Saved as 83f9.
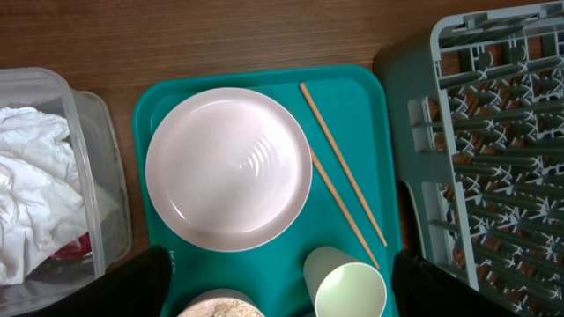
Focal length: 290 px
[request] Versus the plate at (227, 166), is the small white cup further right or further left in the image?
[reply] Right.
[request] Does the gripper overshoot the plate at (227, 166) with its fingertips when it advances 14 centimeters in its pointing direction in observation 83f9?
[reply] No.
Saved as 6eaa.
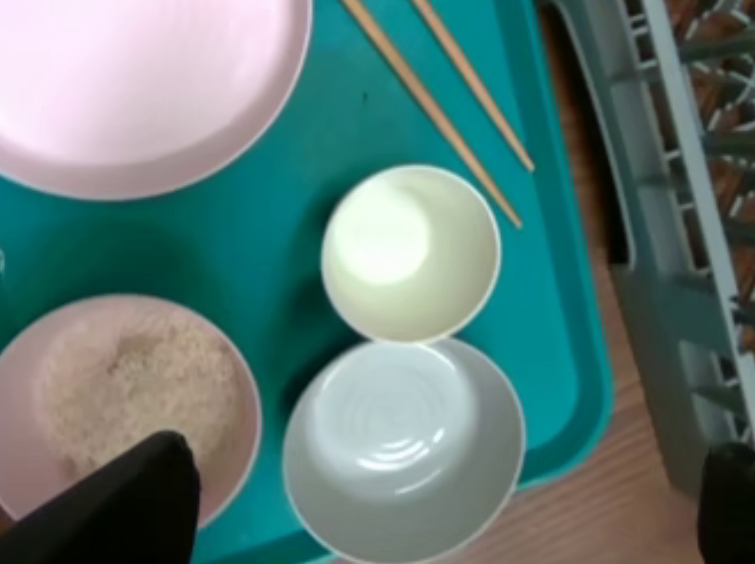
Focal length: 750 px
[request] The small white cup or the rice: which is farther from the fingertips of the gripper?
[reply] The rice.
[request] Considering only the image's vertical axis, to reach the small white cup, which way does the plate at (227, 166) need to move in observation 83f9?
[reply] Down.
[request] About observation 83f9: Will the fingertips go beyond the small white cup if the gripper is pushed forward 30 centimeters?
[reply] Yes.
